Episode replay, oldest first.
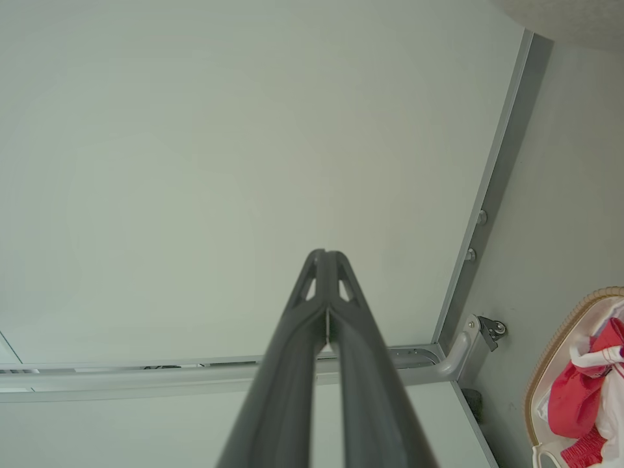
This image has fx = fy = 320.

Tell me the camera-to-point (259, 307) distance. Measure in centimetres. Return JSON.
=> {"value_cm": 81.3}
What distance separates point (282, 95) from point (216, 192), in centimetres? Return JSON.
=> {"value_cm": 23.1}
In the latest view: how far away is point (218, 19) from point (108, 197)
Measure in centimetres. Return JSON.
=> {"value_cm": 39.3}
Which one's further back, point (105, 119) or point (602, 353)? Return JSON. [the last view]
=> {"value": "point (105, 119)"}
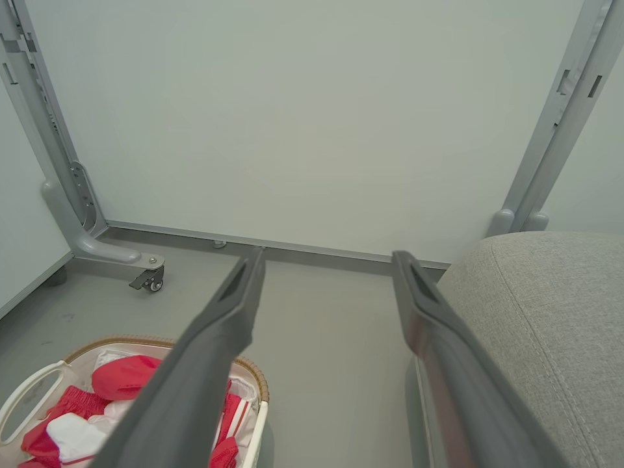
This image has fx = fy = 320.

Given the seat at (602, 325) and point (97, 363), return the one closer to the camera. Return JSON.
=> {"value": "seat at (602, 325)"}
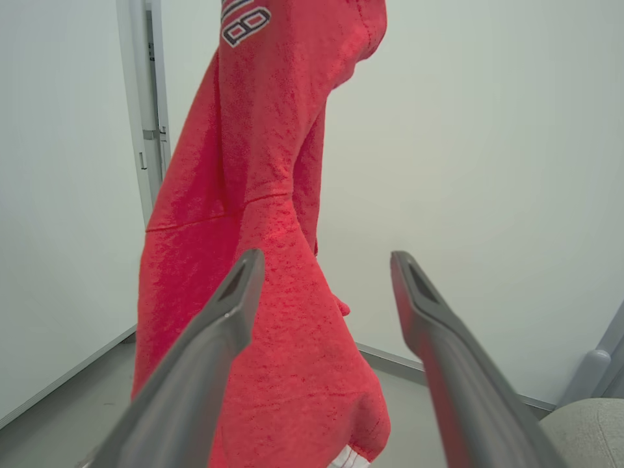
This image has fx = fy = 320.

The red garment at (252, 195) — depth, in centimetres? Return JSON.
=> {"value_cm": 14.4}
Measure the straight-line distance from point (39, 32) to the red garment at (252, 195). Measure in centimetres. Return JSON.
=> {"value_cm": 53.4}
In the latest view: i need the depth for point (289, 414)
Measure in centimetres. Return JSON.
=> {"value_cm": 13.4}
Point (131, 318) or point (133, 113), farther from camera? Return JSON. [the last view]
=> {"value": "point (131, 318)"}
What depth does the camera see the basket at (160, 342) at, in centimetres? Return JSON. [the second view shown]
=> {"value_cm": 46.2}
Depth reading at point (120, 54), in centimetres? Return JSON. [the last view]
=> {"value_cm": 55.7}
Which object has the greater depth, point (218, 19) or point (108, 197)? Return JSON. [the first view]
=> {"value": "point (108, 197)"}
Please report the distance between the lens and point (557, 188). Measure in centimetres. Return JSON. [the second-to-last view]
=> {"value_cm": 61.0}
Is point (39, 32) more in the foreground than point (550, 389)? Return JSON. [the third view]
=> {"value": true}
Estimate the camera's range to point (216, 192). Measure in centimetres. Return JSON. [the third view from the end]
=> {"value_cm": 65.0}
